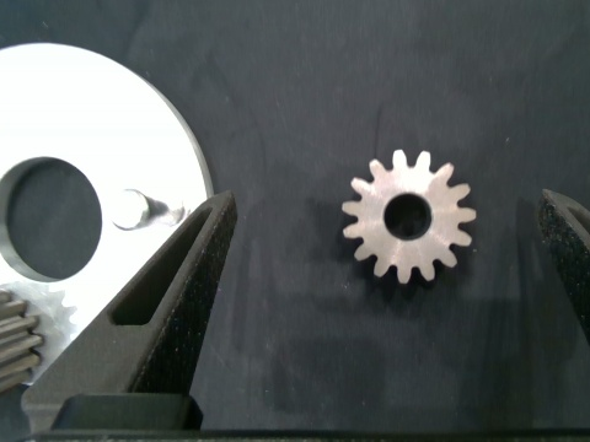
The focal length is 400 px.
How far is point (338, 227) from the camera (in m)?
0.15
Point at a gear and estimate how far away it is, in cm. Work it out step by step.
Position in the image: (422, 197)
Opposite edges: (370, 256), (452, 174)
Apparent size = sqrt((452 - 370)**2 + (256 - 174)**2) = 116 px
Physical size ~ 3.7 cm
Distance from the camera = focal length * physical size / apparent size = 400 * 3.7 / 116 = 12.8 cm
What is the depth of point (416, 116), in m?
0.15
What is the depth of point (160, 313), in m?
0.08
